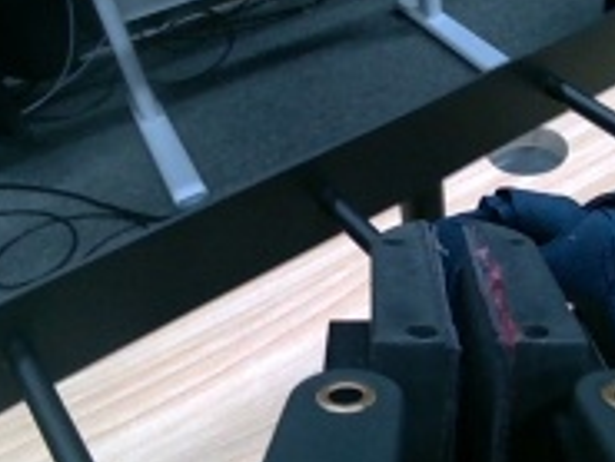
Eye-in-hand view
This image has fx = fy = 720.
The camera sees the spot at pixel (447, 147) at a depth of 0.17 m.
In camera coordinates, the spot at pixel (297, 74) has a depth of 1.82 m.
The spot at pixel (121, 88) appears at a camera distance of 1.91 m.
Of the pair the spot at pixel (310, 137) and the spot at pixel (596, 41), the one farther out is the spot at pixel (310, 137).
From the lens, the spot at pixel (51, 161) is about 1.73 m away.
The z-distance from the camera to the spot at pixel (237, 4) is 2.09 m.
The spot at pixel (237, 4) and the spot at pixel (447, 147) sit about 2.04 m from each other.
